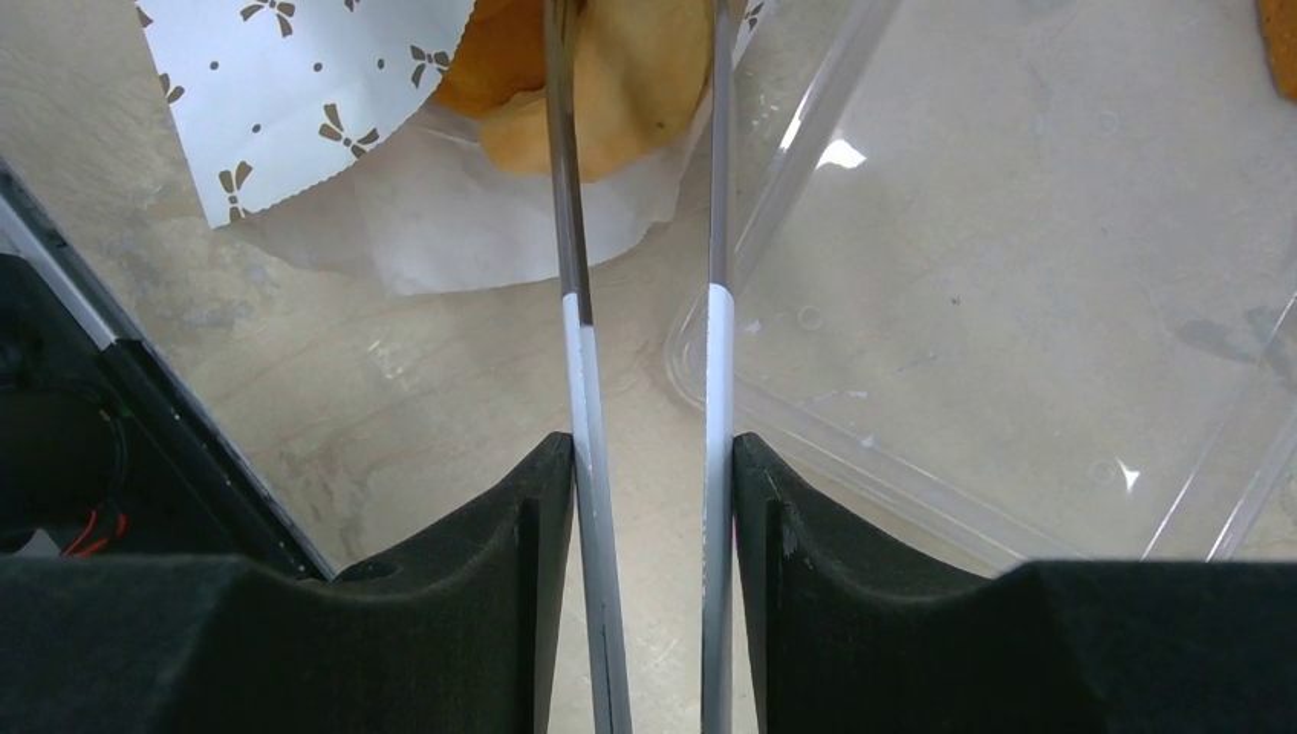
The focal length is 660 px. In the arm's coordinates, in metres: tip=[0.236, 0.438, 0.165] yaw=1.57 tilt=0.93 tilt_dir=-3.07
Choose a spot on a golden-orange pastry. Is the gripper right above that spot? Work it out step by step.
Golden-orange pastry: pixel (497, 54)
Where the gripper would land: (687, 422)
Gap right in the image ≈ -0.068 m
Gap up in the image ≈ 0.143 m
Image right, in the arm's axes = (cos(yaw), sin(yaw)) = (cos(1.57), sin(1.57)) = (0.001, 1.000)
Image up, in the arm's axes = (-sin(yaw), cos(yaw)) = (-1.000, 0.001)
Move = gap right × image right + gap up × image up = -0.068 × (0.001, 1.000) + 0.143 × (-1.000, 0.001) = (-0.143, -0.068) m
New position = tip + move = (0.236, 0.438) + (-0.143, -0.068) = (0.093, 0.370) m
Distance to move = √((-0.143)² + (-0.068)²) = 0.158 m
Lined up (within 0.02 m)? 0.158 ≥ 0.02, so no
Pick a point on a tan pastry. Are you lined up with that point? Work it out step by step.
Tan pastry: pixel (633, 69)
Where the gripper would land: (687, 422)
Gap right in the image ≈ -0.014 m
Gap up in the image ≈ 0.127 m
Image right, in the arm's axes = (cos(yaw), sin(yaw)) = (cos(1.57), sin(1.57)) = (0.001, 1.000)
Image up, in the arm's axes = (-sin(yaw), cos(yaw)) = (-1.000, 0.001)
Move = gap right × image right + gap up × image up = -0.014 × (0.001, 1.000) + 0.127 × (-1.000, 0.001) = (-0.127, -0.014) m
New position = tip + move = (0.236, 0.438) + (-0.127, -0.014) = (0.109, 0.424) m
Distance to move = √((-0.127)² + (-0.014)²) = 0.128 m
Lined up (within 0.02 m)? 0.128 ≥ 0.02, so no
